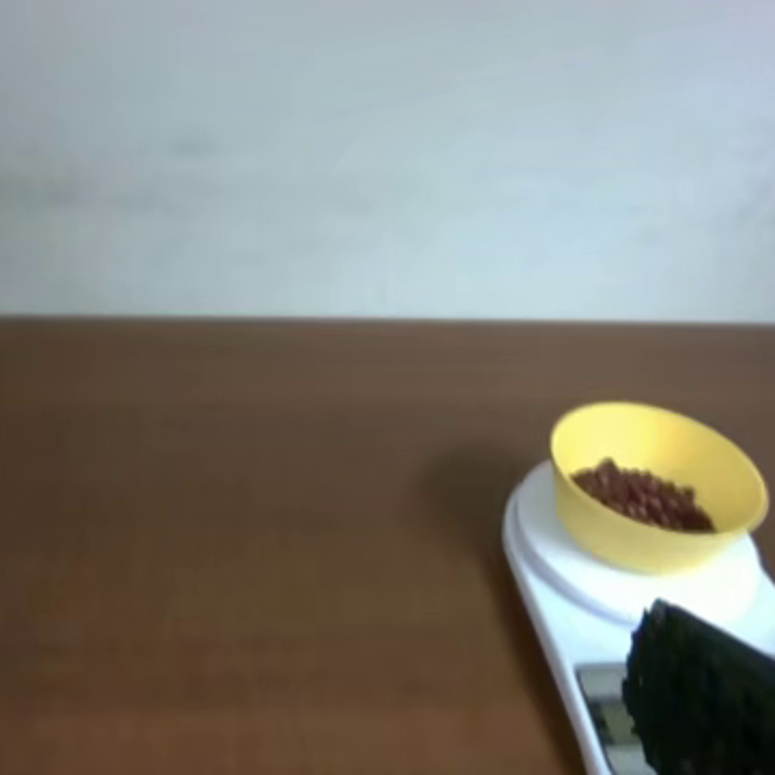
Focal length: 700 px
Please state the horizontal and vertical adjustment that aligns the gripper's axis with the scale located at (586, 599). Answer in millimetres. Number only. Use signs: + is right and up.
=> [+151, -206]
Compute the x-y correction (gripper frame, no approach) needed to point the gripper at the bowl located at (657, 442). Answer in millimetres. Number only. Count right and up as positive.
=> [+222, -159]
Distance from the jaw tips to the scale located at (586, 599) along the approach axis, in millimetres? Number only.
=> 229
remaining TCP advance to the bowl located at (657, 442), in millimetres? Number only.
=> 323
